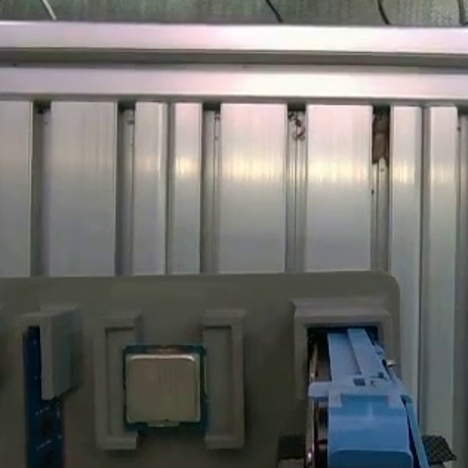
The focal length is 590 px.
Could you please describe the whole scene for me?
A dark grey fixture fills the lower part of the view, holding a square processor with a metal lid between two raised brackets. A dark blue board stands in a slot to its left, and a light blue plastic-looking part sits in an opening to its right. Behind the fixture are silver metal profiles with grooves between them, and a strip of greyish-green background with a few thin cables is visible along the top.
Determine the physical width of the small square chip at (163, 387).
3.5 cm
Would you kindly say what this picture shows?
The picture shows a grey holder with a square computer processor and other parts in it, in front of a ridged metal surface.
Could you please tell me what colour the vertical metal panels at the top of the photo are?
The metal panels are silver.
